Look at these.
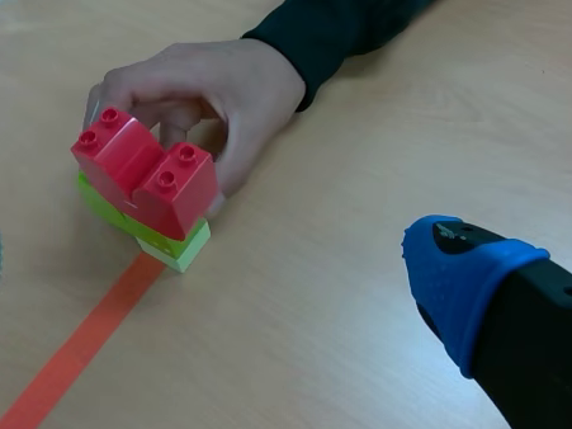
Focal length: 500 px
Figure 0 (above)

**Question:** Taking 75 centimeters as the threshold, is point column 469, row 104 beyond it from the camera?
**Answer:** no

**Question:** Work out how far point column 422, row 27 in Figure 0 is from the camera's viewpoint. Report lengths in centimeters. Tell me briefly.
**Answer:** About 41.7 centimeters.

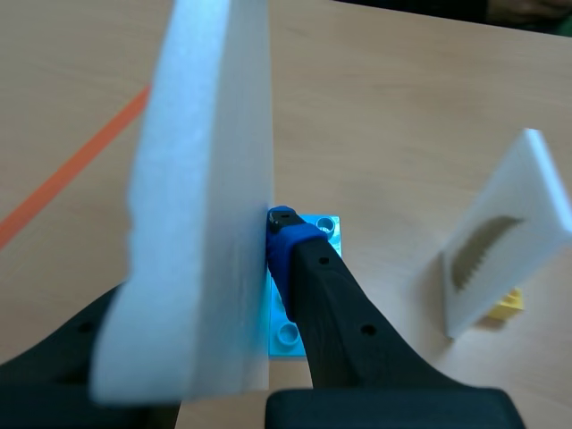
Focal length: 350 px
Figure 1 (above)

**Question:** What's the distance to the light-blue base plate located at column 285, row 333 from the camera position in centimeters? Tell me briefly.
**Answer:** Close to 14.0 centimeters.

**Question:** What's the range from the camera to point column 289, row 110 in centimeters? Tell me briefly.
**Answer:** Maybe 34.9 centimeters.

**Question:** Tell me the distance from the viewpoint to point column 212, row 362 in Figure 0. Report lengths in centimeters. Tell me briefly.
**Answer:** Close to 28.6 centimeters.

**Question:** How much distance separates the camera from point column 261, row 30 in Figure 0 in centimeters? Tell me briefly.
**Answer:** 32.5 centimeters from the camera.

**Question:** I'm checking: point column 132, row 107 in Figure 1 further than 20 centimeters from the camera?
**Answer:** yes

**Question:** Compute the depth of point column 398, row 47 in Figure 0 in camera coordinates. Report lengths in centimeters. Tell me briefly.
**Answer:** 40.6 centimeters, roughly.

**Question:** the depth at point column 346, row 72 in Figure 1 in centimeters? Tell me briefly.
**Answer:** Close to 38.6 centimeters.

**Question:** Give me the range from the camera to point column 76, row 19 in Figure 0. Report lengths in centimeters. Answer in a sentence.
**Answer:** The depth is 43.1 centimeters.

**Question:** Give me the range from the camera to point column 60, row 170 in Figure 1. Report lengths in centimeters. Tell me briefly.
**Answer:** Somewhere near 30.7 centimeters.

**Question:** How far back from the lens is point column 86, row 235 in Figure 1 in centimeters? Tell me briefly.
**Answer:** Close to 26.6 centimeters.

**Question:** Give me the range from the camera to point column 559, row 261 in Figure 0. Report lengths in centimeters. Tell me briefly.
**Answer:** 31.4 centimeters from the camera.

